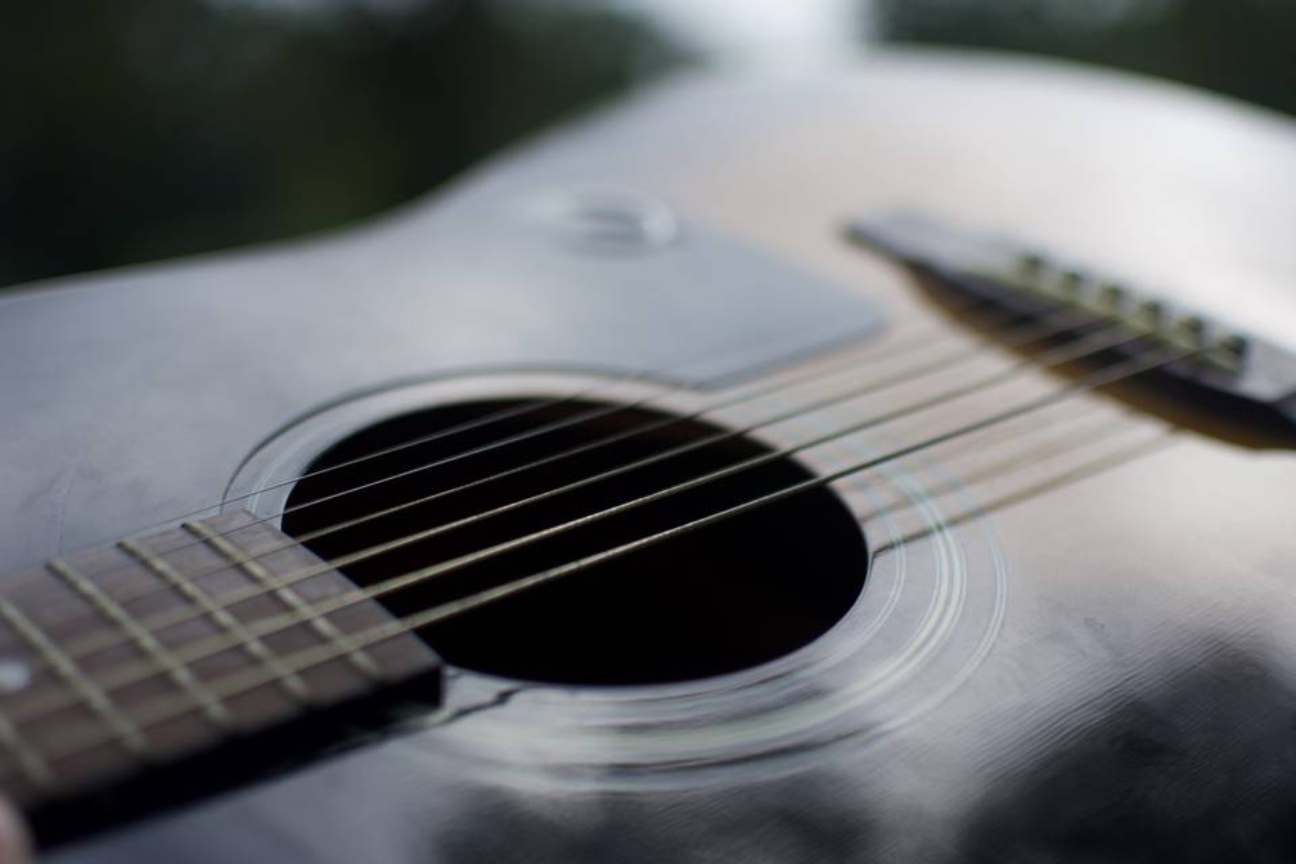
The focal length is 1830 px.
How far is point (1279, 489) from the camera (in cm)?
33.1
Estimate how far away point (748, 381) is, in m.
0.356
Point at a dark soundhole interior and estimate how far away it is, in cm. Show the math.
Location: (612, 598)
Edges: (292, 493), (859, 586)
Apparent span = sqrt((859 - 292)^2 + (586 - 493)^2) = 575 px
Real span: about 11.6 cm
Depth = focal length * real span / apparent span = 1830 * 11.6 / 575 = 36.9 cm
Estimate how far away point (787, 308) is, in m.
0.390
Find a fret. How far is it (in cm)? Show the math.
Location: (286, 597)
Edges: (185, 523), (382, 677)
Apparent span = sqrt((382 - 185)^2 + (677 - 523)^2) = 250 px
Real span: about 3.5 cm
Depth = focal length * real span / apparent span = 1830 * 3.5 / 250 = 25.6 cm
